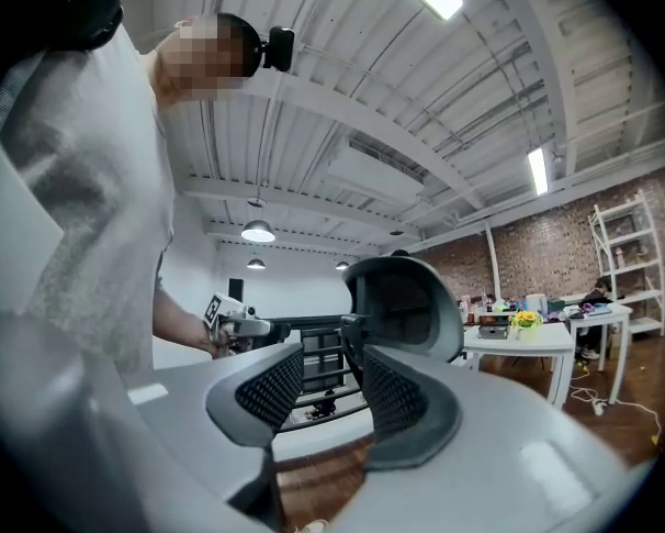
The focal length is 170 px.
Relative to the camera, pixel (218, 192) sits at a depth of 8 feet.
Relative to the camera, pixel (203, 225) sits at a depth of 11 feet.
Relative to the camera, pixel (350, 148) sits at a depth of 5 feet.
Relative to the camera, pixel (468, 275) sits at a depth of 10 feet.
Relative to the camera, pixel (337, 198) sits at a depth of 10 feet.
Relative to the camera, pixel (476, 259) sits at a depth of 10 feet.
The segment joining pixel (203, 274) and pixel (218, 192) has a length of 9 feet.
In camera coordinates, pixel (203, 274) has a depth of 13 feet.
